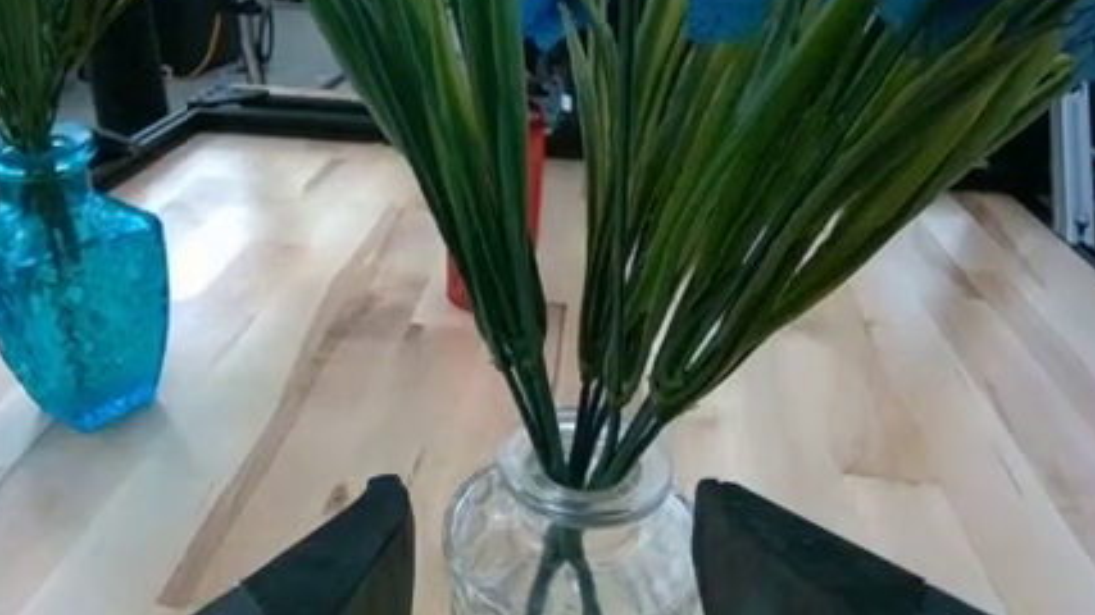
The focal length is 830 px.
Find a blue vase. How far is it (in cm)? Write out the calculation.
Pixel: (55, 249)
Edge pixels: (6, 142), (139, 408)
Apparent size = √((139 - 6)² + (408 - 142)²) = 297 px
Actual size ≈ 12.7 cm
Distance = focal length × actual size / apparent size = 830 × 12.7 / 297 = 35.5 cm
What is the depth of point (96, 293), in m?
0.35
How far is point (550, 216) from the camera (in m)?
0.62
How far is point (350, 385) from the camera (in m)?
0.42
